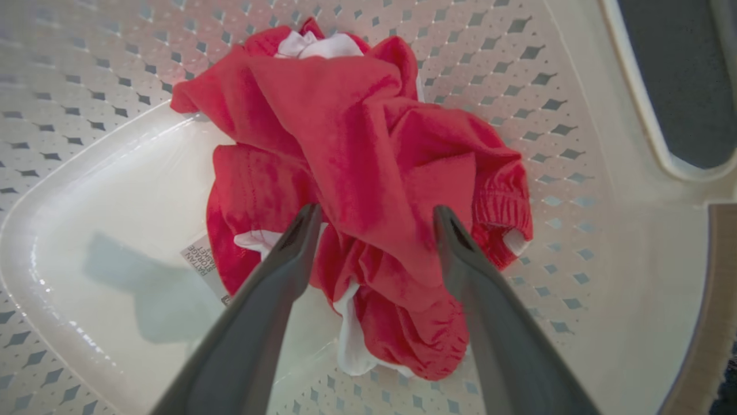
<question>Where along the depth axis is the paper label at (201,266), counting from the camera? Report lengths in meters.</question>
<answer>It's 0.190 meters away.</answer>
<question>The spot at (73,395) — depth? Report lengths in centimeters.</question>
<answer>About 14.4 centimeters from the camera.</answer>
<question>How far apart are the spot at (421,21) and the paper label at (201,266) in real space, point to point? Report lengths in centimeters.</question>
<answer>I'd say 20.3 centimeters.</answer>
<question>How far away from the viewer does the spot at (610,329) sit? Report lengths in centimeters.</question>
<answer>The camera is 11.2 centimeters from the spot at (610,329).</answer>
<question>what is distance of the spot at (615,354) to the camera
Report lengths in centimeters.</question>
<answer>10.6 centimeters, roughly.</answer>
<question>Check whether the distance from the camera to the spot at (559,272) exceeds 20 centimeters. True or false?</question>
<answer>False</answer>
